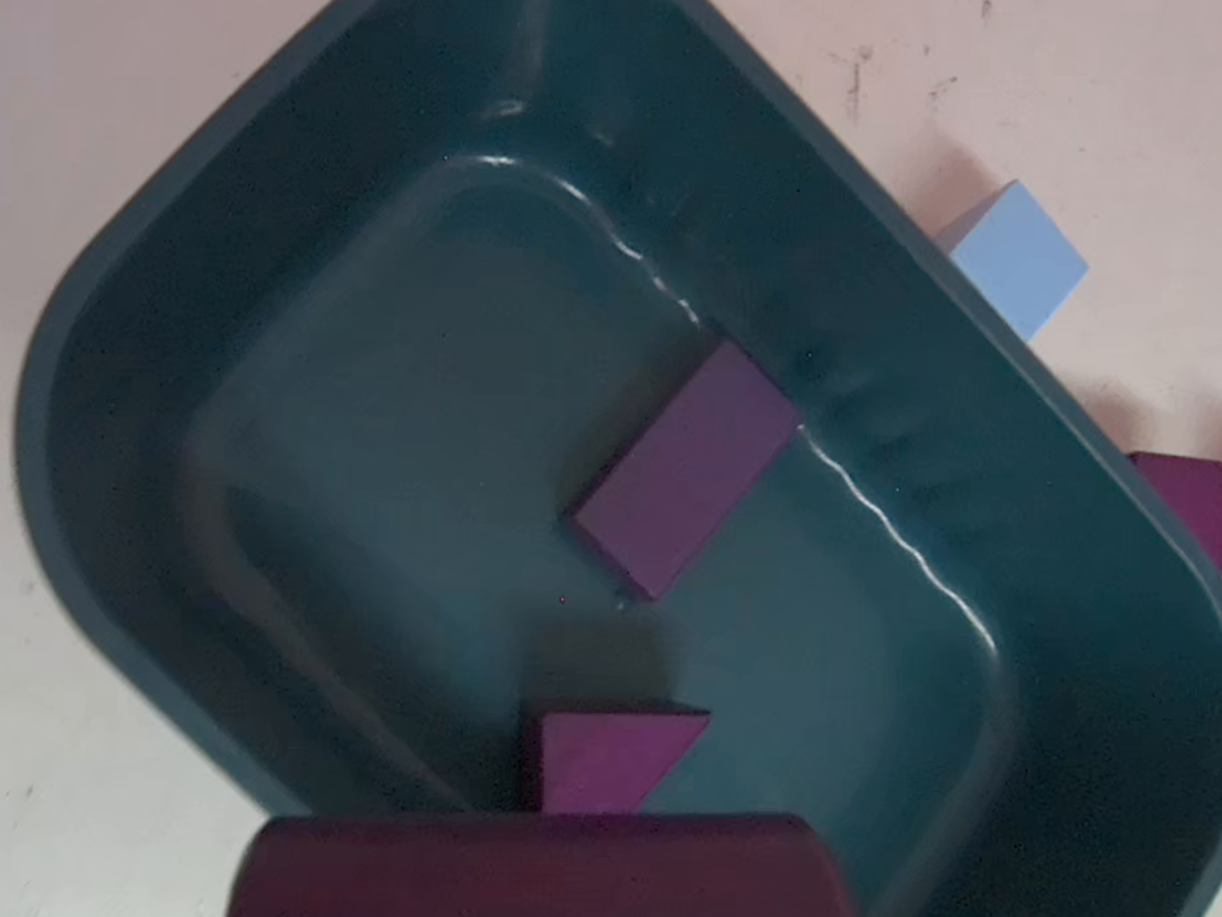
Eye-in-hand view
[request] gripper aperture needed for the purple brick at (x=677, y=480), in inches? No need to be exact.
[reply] Around 1 in.
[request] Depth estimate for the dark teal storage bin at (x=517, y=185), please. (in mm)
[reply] Around 233 mm.
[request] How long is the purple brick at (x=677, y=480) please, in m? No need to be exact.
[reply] Around 0.06 m.
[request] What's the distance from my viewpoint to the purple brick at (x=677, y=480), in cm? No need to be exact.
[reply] Around 22 cm.
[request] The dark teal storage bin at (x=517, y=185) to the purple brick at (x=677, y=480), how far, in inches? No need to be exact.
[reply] Around 3 in.
